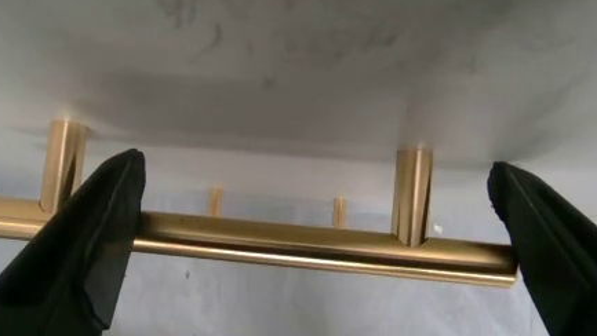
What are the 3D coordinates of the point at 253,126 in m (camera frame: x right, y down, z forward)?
(-0.014, -0.013, 0.140)

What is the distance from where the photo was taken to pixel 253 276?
50.3cm

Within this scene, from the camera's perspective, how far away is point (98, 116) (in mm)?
139

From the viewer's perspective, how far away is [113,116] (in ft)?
0.45

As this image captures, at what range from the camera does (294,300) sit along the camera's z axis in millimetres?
502

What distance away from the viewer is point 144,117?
0.451 ft

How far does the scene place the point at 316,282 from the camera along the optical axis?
503 millimetres

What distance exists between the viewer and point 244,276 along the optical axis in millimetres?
504

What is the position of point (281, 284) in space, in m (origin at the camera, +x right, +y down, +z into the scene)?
(-0.019, 0.131, 0.504)

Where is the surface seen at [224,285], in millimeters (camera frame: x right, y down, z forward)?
(-84, 133, 503)

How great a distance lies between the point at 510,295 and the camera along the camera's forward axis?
503 mm

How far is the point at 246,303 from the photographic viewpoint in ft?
1.64
